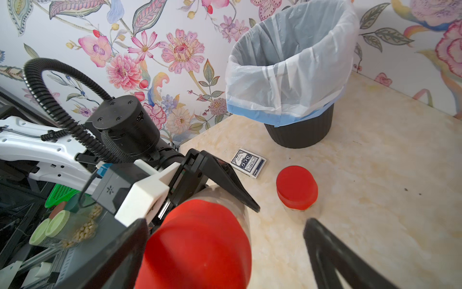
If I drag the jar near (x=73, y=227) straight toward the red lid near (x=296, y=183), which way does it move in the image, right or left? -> right
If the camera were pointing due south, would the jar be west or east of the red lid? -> east
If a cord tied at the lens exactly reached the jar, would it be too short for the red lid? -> no
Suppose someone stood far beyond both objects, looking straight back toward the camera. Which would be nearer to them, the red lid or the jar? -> the jar
